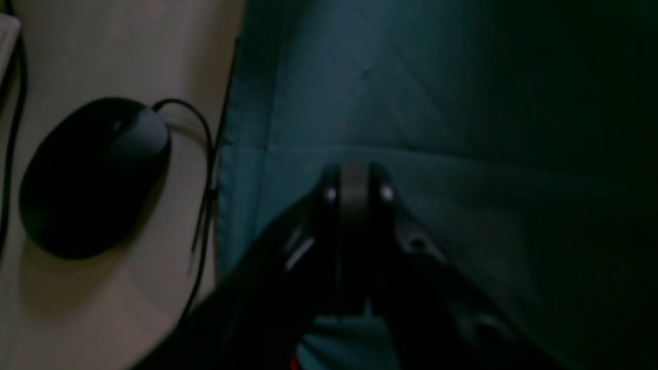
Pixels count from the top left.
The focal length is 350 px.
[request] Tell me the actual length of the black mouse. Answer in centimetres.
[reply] 10.4 cm
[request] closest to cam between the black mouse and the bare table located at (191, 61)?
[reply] the black mouse
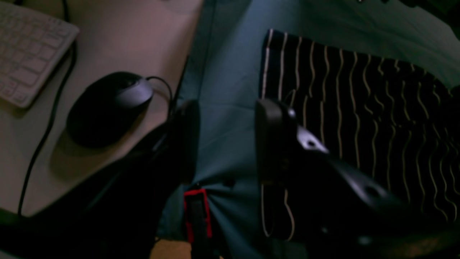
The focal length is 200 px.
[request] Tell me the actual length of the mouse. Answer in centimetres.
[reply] 10.3 cm
